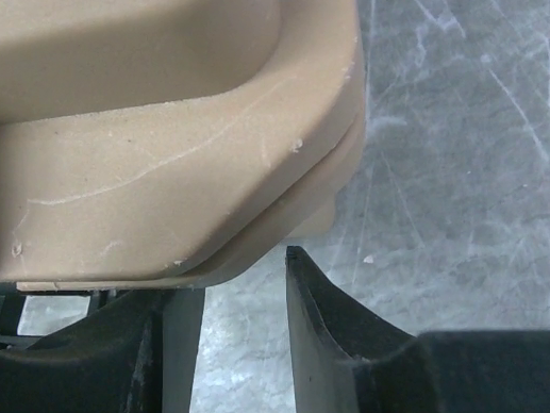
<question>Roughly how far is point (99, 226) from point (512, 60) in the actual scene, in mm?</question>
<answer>approx 251 millimeters</answer>
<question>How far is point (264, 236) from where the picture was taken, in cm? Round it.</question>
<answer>That's 8 centimeters.</answer>
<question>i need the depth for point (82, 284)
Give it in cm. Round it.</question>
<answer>7 centimeters from the camera.</answer>
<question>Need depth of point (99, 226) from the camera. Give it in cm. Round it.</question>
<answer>Roughly 7 centimeters from the viewpoint.</answer>
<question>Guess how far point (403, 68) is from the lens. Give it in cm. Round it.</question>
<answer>The camera is 26 centimeters from point (403, 68).</answer>
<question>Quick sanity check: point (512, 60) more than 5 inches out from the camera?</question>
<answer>yes</answer>
